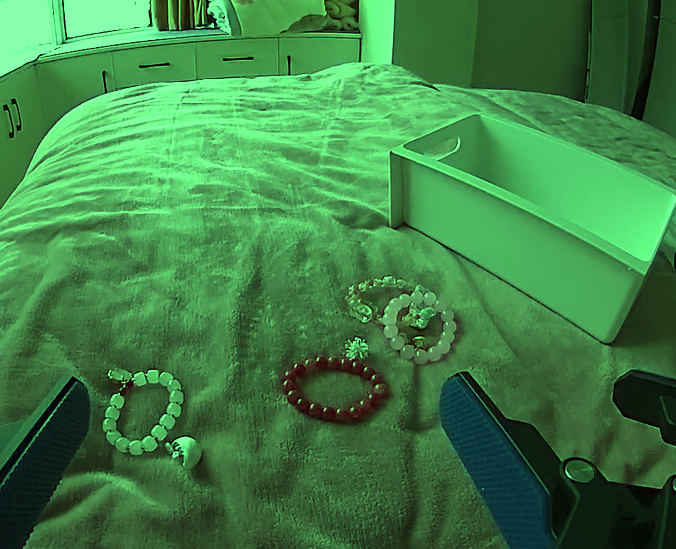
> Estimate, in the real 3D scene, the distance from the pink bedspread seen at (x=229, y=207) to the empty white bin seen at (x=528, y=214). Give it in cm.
32.5 cm
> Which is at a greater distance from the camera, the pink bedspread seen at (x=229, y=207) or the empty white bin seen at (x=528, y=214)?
the pink bedspread
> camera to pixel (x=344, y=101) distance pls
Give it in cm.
81.7 cm
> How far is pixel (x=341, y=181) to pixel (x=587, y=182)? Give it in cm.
31.8 cm
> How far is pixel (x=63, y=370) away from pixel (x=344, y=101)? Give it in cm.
71.4 cm
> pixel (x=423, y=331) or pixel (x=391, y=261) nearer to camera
pixel (x=423, y=331)
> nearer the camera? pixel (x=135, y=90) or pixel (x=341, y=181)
pixel (x=341, y=181)
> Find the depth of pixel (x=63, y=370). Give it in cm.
28.2 cm
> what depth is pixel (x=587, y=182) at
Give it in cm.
45.3 cm
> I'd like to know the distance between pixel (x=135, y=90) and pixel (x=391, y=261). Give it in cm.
71.9 cm
